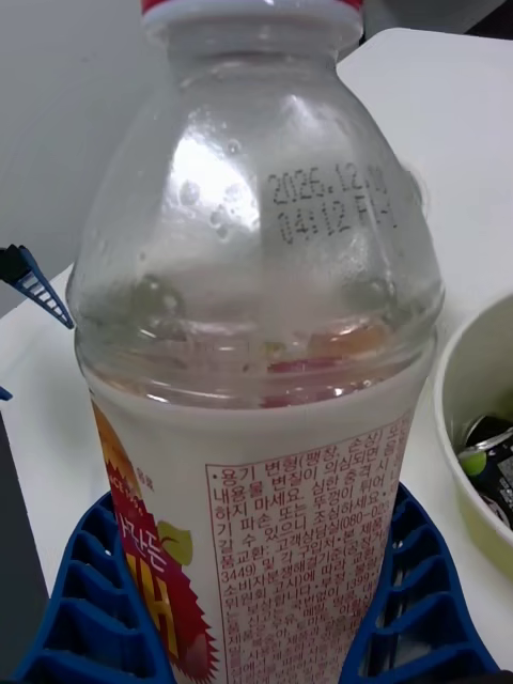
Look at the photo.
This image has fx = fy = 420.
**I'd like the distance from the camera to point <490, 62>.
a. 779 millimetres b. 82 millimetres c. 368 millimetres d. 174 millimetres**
a

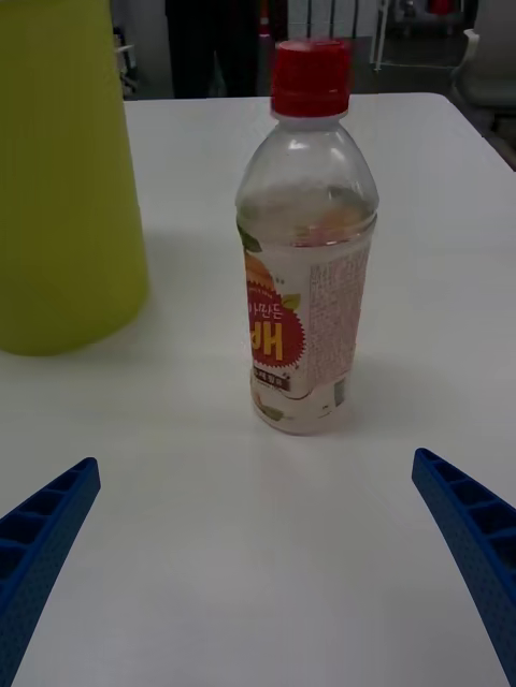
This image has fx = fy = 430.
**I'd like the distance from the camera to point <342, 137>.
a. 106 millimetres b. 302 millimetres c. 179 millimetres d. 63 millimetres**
c

